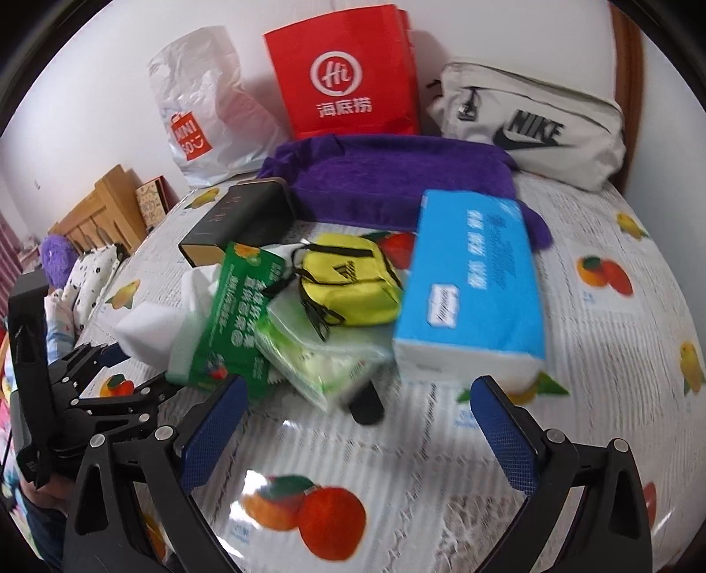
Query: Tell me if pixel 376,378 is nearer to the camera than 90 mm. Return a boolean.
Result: false
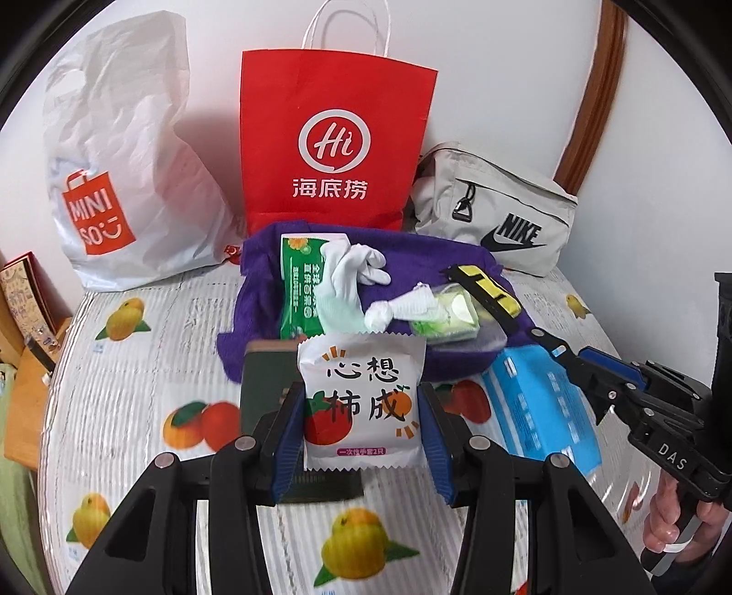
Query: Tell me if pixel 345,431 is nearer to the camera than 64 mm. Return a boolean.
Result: false
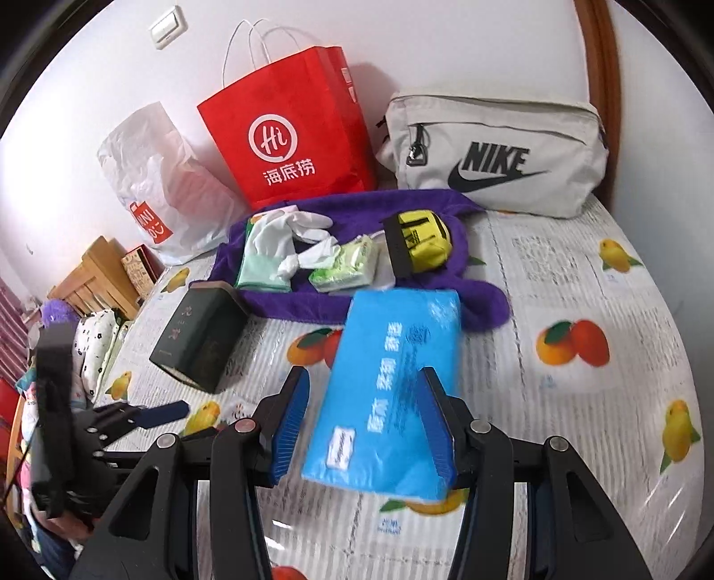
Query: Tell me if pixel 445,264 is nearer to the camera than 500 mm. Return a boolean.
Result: true
